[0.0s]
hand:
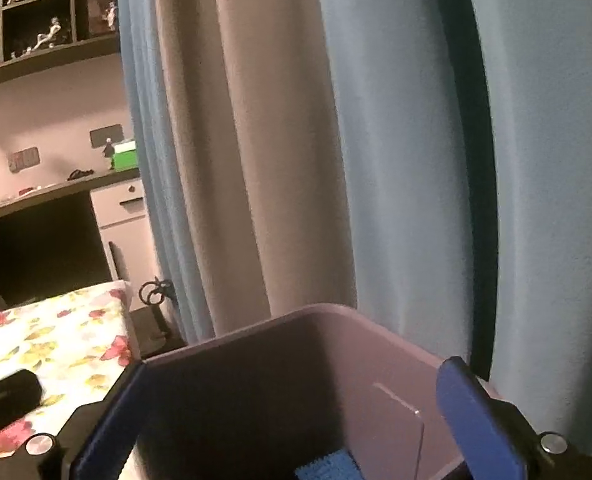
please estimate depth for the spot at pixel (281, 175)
0.38 m
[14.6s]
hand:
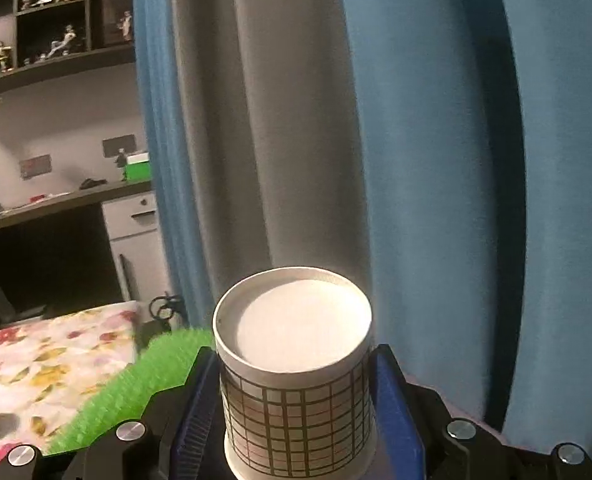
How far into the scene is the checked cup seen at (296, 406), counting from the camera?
0.11 m
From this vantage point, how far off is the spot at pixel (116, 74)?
1.67 m
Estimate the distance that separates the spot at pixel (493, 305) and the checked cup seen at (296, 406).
0.18 m
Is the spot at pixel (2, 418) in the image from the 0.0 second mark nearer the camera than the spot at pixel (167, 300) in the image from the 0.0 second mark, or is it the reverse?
the spot at pixel (2, 418) in the image from the 0.0 second mark
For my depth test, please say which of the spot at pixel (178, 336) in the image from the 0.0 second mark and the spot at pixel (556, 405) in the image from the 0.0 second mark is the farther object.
the spot at pixel (178, 336) in the image from the 0.0 second mark
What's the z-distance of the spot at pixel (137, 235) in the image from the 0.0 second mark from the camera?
1.37 m
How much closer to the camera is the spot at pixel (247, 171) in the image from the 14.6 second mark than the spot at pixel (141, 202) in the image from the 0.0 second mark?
0.91 m
